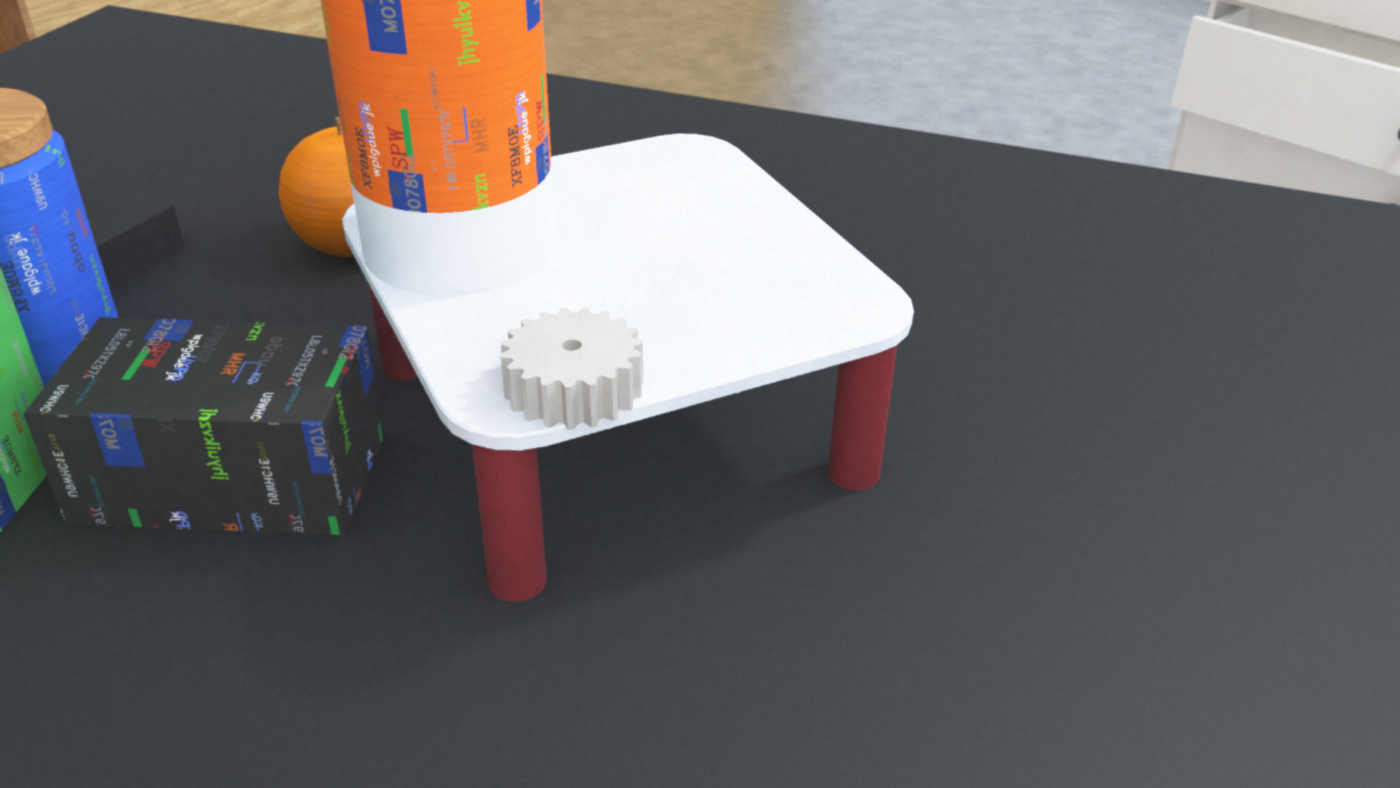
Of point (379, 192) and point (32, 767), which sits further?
point (379, 192)

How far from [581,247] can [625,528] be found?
5.16 inches

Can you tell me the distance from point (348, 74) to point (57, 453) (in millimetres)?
206

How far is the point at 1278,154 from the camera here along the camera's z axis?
6.004ft

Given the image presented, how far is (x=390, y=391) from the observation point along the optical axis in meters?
0.641

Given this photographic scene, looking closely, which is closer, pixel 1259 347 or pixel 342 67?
pixel 342 67

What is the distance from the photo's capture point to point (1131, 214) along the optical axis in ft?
2.658

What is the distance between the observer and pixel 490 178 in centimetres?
51.6

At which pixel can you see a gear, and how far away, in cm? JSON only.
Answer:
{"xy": [572, 367], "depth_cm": 46.5}

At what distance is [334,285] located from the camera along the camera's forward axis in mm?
724

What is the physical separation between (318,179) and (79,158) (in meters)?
0.261

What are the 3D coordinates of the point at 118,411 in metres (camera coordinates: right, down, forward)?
(-0.242, 0.007, 0.520)

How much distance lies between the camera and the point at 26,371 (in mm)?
561

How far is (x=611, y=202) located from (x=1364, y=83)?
4.620 feet

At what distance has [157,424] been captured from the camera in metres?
0.519

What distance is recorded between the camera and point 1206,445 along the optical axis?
2.019 feet

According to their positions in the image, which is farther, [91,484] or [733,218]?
[733,218]

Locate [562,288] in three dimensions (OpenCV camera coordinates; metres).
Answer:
(-0.060, -0.046, 0.548)
